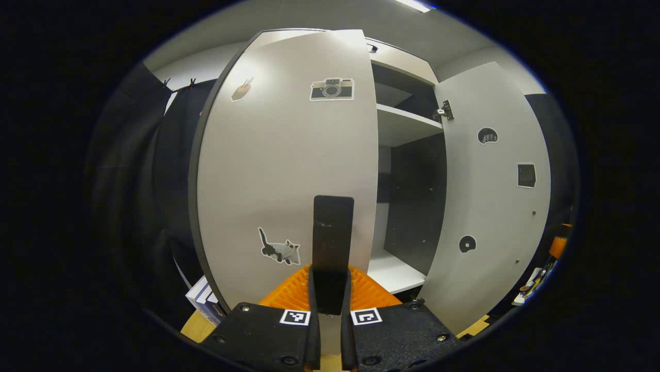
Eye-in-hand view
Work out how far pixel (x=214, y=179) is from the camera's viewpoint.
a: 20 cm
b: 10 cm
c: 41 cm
a
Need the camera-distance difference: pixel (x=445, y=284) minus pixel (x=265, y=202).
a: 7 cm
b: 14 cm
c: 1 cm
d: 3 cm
a
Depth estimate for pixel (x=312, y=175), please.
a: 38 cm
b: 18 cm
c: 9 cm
b
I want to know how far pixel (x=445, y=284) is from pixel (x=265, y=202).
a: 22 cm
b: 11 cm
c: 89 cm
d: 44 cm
d
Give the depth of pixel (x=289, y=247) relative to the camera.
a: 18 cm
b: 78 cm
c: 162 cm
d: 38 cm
a
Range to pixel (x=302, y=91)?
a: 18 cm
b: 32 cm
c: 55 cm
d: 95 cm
a
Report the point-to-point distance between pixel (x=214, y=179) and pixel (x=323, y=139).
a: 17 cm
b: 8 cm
a
